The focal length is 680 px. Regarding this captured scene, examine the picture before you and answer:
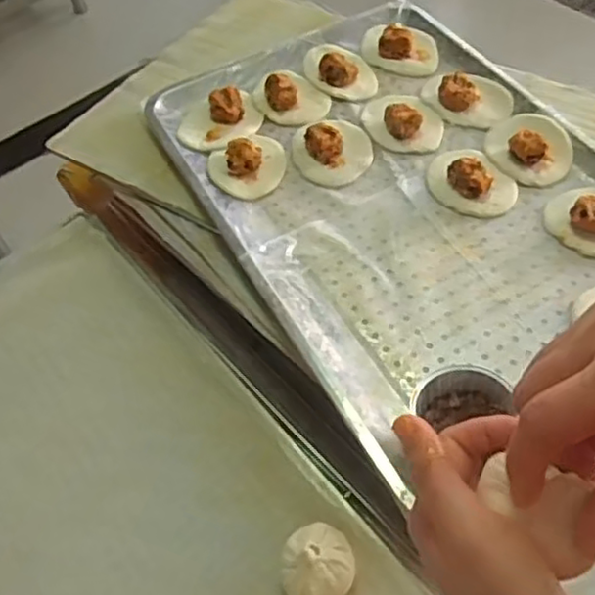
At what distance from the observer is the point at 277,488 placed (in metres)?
0.582

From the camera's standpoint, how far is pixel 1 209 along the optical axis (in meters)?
1.729

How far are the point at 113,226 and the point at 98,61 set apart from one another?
1.712 m

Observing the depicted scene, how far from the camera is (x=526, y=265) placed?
644mm

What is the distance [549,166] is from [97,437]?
528mm

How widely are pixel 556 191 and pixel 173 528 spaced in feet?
1.596

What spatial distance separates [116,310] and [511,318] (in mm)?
398

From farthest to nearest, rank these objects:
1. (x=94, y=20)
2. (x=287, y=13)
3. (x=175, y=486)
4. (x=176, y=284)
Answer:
(x=94, y=20), (x=287, y=13), (x=176, y=284), (x=175, y=486)

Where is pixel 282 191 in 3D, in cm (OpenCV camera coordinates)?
(-1.6, -11.2, 71.1)

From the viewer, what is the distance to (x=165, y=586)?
564 mm

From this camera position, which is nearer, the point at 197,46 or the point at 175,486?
the point at 175,486

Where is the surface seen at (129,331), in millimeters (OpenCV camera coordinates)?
(-173, 34, 715)

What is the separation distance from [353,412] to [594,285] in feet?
0.864

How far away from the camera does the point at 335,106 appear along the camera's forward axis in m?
0.778

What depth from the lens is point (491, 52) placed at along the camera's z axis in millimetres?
2209

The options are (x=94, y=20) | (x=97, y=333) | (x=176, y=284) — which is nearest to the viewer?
(x=97, y=333)

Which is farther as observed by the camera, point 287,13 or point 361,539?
point 287,13

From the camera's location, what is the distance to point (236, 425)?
2.048 feet

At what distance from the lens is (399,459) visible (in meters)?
0.525

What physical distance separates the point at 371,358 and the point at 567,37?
1.975 meters

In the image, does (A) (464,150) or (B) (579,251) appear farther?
(A) (464,150)

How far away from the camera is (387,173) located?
716 mm

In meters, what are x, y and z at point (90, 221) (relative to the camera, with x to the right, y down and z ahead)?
(-0.226, -0.084, 0.747)
